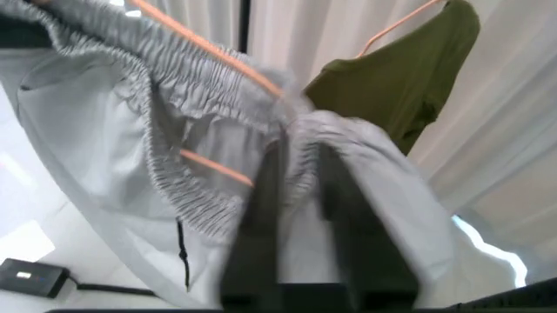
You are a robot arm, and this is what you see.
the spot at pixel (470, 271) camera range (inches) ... 47.9
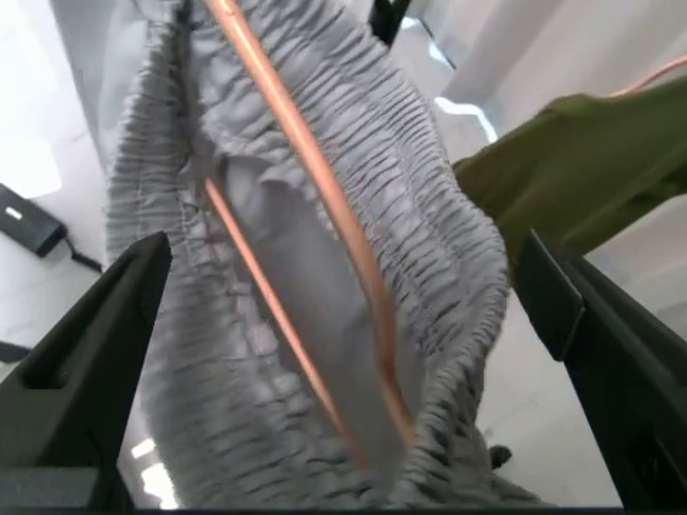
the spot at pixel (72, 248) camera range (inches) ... 43.8
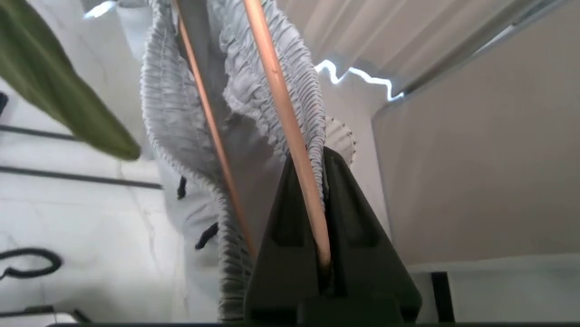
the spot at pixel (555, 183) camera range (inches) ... 34.6
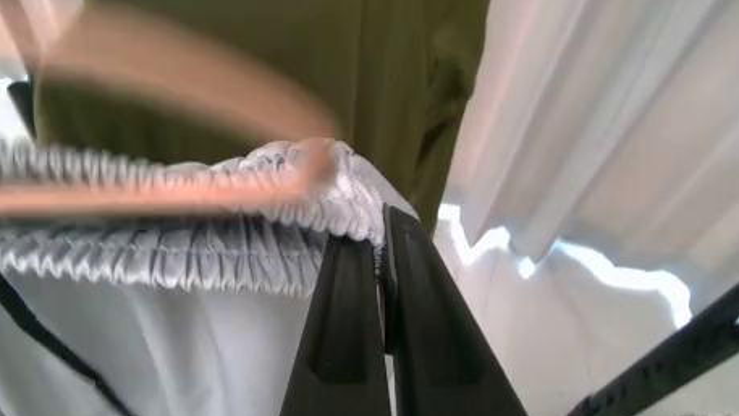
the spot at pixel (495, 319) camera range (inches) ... 51.0
